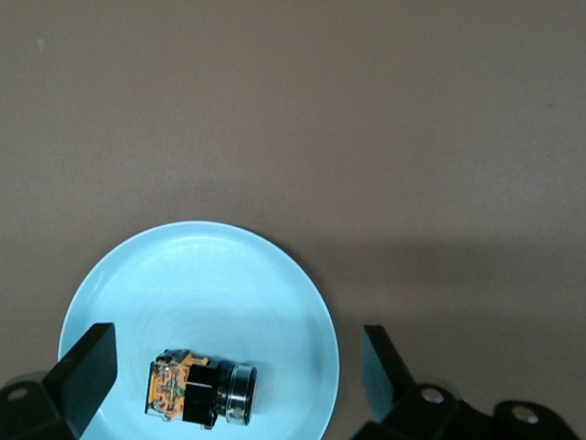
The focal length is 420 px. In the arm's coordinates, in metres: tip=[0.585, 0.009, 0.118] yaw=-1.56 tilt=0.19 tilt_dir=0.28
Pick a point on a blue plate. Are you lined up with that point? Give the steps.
Blue plate: at (204, 287)
Spot straight below the gripper: (259, 297)
Error right in the image ≈ -0.037 m
Error up in the image ≈ 0.006 m
Image right, in the arm's axes = (cos(yaw), sin(yaw)) = (cos(-1.56), sin(-1.56)) = (0.011, -1.000)
Image up, in the arm's axes = (-sin(yaw), cos(yaw)) = (1.000, 0.011)
Move = error right × image right + error up × image up = -0.037 × (0.011, -1.000) + 0.006 × (1.000, 0.011) = (0.006, 0.037) m
Goal = tip + move = (0.585, 0.009) + (0.006, 0.037) = (0.591, 0.046) m
Length of the move = √(0.006² + 0.037²) = 0.037 m
Lined up (within 0.02 m)? 0.037 ≥ 0.02, so no
